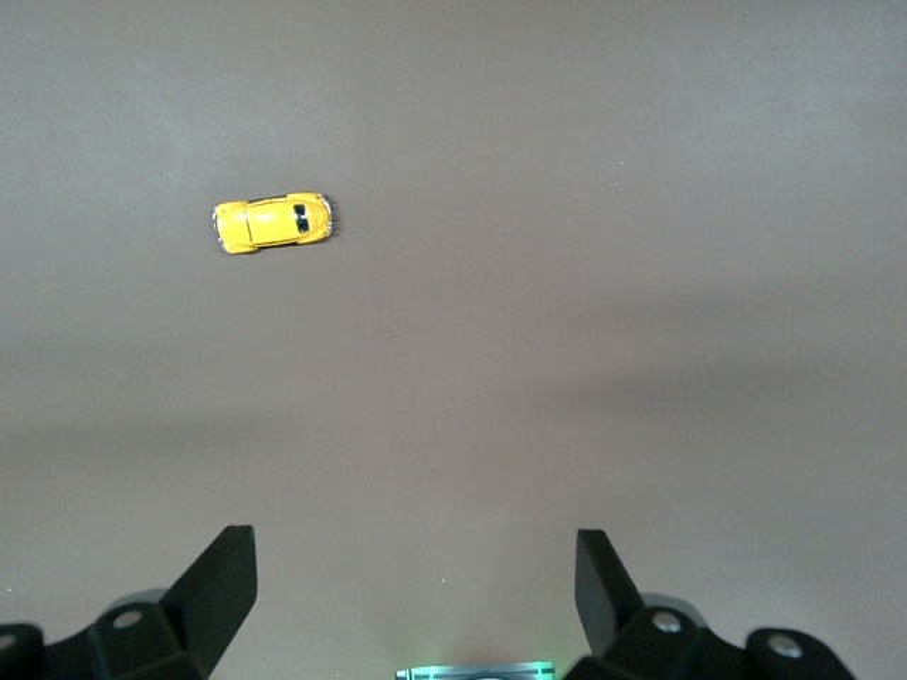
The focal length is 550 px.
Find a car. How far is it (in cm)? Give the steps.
Pixel: (291, 218)
Endpoints: (215, 230), (331, 214)
Span in the image = √((331 − 215)² + (230 − 214)²) = 117 px
Physical span ≈ 10.8 cm
Depth = focal length × physical span / span in the image = 550 × 10.8 / 117 = 50.8 cm
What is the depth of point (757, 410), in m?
0.571
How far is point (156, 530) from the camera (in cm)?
61.1
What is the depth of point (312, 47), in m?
0.489
